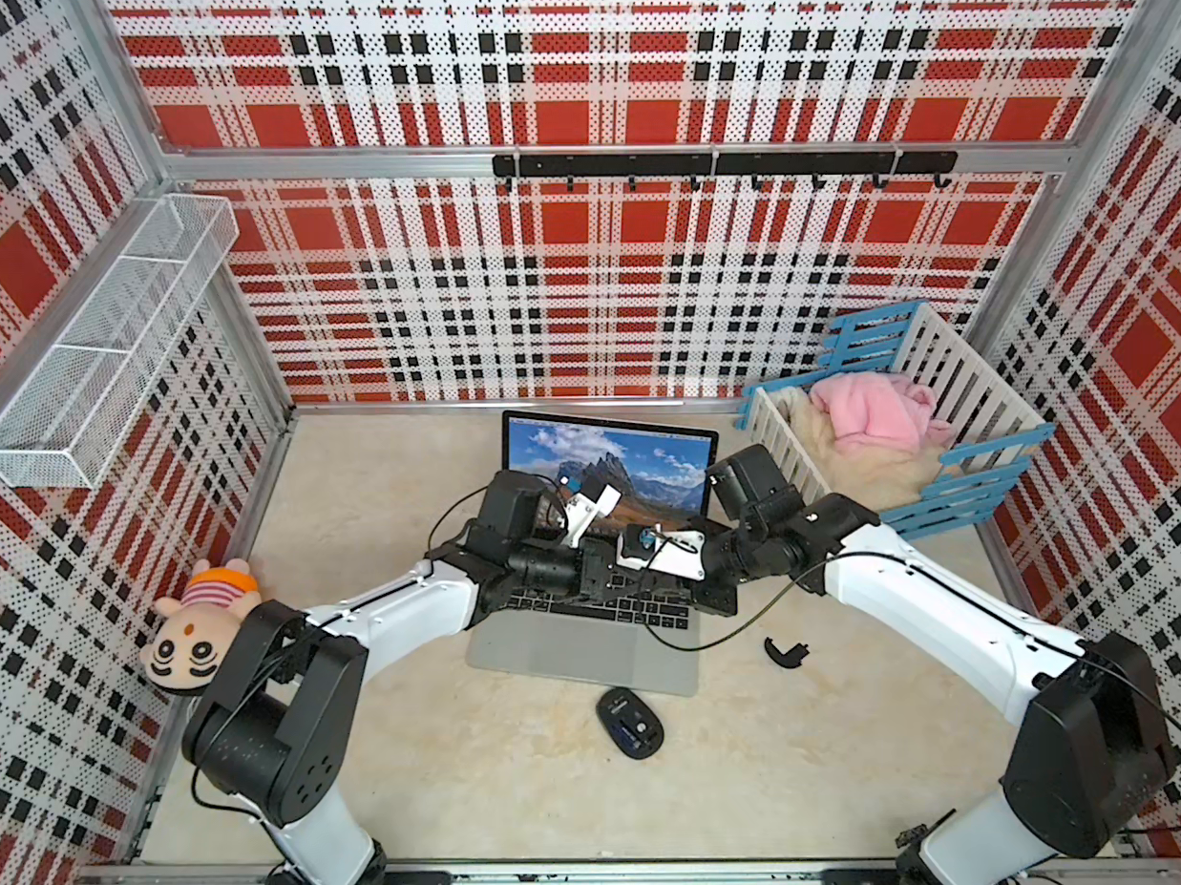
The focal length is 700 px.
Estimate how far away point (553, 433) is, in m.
0.968
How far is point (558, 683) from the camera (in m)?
0.918
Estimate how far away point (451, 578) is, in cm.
64.7
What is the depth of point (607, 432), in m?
0.958
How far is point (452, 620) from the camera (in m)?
0.632
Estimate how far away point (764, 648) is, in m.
0.942
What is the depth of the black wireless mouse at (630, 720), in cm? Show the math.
Physical span ≈ 9.7 cm
Endpoints: (601, 692), (658, 749)
Apparent span = √((658 − 601)² + (749 − 692)²) = 81 px
Depth = focal length × physical span / apparent span = 700 × 9.7 / 81 = 83.8 cm
